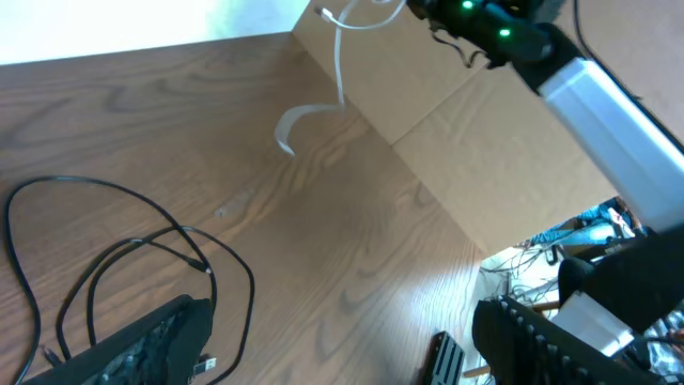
* **the cardboard wall seen at (470, 139) vs the surface at (95, 280) farther:** the cardboard wall seen at (470, 139)
* **the surface at (292, 156) vs the surface at (403, 120) farther:** the surface at (403, 120)
* **the surface at (122, 353) vs the surface at (381, 306) farther:** the surface at (381, 306)
* **lens-to-surface at (151, 150) distance:** 50 centimeters
* **the surface at (229, 218) depth (from camera):** 52 centimeters
